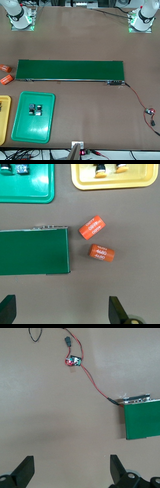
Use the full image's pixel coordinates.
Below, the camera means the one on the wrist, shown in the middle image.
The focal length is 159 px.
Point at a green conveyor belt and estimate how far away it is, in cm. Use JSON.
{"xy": [3, 252], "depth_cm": 51.0}
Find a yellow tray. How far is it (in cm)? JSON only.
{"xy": [81, 182], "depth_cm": 51.1}
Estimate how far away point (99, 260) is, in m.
0.585
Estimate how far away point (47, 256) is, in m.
0.515
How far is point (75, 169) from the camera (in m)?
0.496
